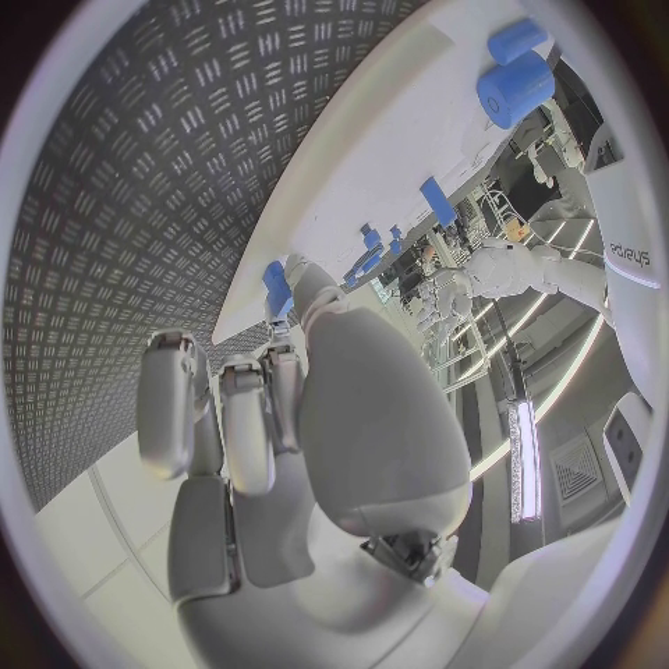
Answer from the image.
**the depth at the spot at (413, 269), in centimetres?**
It's about 189.3 cm away.

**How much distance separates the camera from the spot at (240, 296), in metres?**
It's roughly 0.125 m from the lens.

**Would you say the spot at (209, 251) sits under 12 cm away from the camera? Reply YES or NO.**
YES

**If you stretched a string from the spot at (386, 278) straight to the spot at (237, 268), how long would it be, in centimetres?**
About 209.6 cm apart.

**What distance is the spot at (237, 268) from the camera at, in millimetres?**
Roughly 108 mm from the viewpoint.

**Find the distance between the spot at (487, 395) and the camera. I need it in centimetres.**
That's 241.6 cm.

